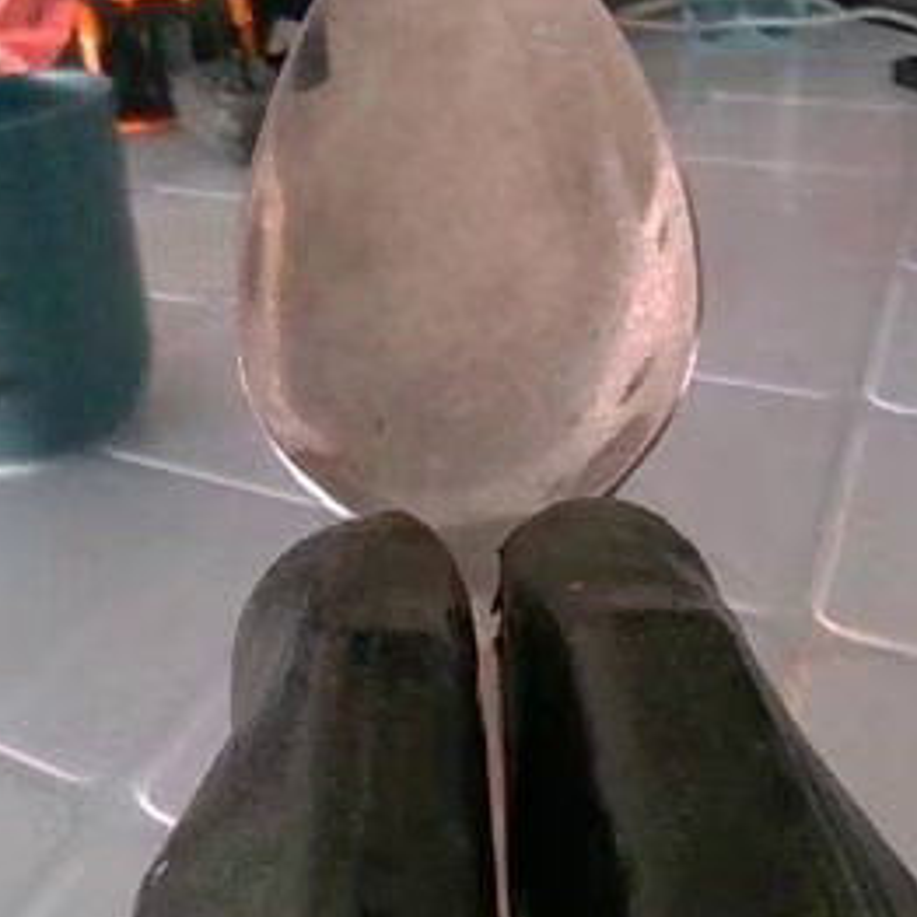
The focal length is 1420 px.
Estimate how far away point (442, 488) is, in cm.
12.6
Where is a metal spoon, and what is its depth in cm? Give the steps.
Pixel: (470, 271)
Opposite edges: (248, 210), (694, 257)
Span in pixels = √((694 − 248)² + (257 − 210)²) = 448 px
Real span ≈ 4.2 cm
Depth = focal length × real span / span in pixels = 1420 × 4.2 / 448 = 13.3 cm
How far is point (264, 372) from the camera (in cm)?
13.3
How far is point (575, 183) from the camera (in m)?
0.127
